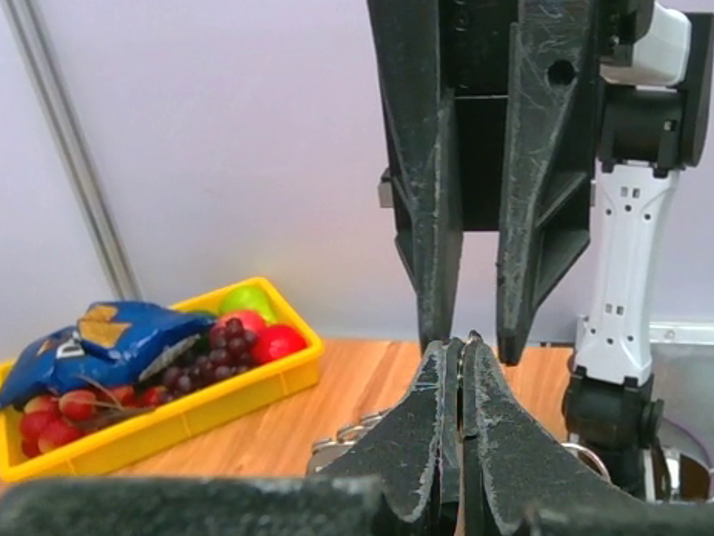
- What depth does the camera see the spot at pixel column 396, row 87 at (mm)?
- 193 mm
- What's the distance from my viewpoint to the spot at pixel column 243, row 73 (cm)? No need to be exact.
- 92 cm
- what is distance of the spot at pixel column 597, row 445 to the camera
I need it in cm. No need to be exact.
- 61 cm
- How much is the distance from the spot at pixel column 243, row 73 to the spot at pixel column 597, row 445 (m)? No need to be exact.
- 0.65 m
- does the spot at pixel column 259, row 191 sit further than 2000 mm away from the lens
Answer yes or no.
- No
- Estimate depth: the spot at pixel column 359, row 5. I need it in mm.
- 823 mm
